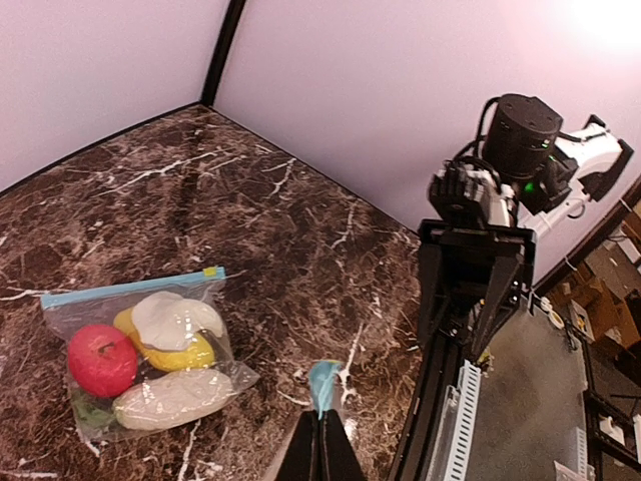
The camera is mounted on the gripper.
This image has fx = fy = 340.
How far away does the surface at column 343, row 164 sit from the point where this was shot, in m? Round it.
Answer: 0.82 m
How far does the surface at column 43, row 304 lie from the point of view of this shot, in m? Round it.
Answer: 0.30 m
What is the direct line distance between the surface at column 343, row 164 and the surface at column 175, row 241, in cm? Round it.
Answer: 47 cm
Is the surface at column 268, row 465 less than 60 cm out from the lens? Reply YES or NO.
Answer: YES
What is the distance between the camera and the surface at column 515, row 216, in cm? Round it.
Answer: 28 cm
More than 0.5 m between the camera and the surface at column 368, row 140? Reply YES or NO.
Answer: YES
